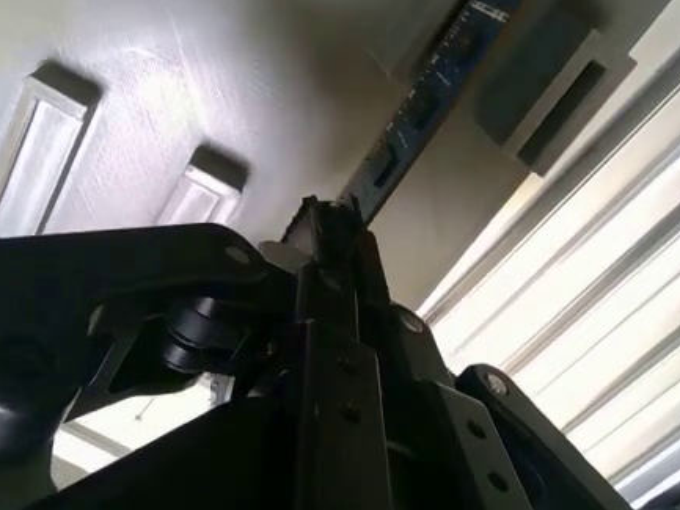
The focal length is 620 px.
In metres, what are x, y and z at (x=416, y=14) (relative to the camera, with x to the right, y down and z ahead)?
(0.020, -0.064, 0.167)

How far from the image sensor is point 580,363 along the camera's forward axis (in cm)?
23.5

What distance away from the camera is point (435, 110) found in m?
0.14

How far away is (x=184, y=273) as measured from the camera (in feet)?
0.33

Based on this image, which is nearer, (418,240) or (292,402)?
(292,402)

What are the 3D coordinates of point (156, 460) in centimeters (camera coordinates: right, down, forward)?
(-2.1, 2.4, 7.0)

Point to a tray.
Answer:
(200, 40)

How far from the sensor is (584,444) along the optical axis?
255 millimetres

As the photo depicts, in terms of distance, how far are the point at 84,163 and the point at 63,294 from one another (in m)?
0.11

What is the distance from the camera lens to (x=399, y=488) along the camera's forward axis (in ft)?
0.27

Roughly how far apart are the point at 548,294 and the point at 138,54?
154mm

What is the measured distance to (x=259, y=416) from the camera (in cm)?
8.4

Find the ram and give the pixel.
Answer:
[429, 101]

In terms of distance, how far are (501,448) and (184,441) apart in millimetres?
45

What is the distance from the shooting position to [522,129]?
0.16 m

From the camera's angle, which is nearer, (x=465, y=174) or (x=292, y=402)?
(x=292, y=402)

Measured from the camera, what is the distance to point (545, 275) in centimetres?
21.6

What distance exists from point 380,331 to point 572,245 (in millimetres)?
115

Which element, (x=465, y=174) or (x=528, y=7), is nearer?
(x=528, y=7)
